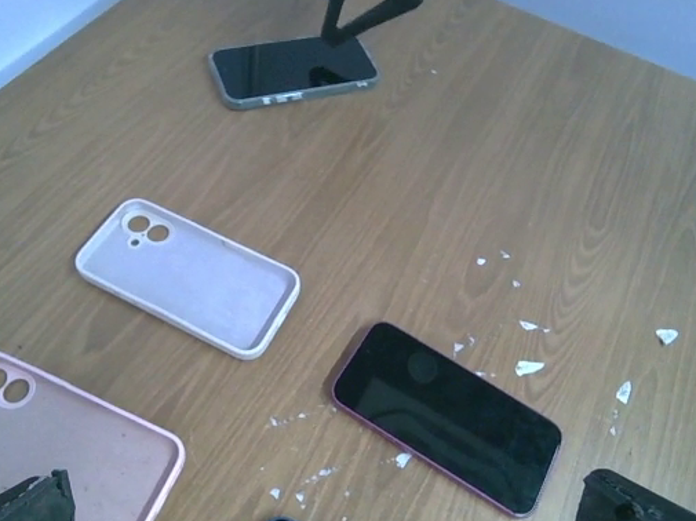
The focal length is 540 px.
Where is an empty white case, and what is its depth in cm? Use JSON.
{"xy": [186, 277], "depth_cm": 38.9}
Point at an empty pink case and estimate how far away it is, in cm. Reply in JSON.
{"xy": [44, 452], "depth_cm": 32.1}
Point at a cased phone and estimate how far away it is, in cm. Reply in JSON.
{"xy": [290, 69], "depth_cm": 49.5}
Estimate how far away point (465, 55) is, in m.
0.547
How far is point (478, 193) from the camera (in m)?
0.458
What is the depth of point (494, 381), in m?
0.376
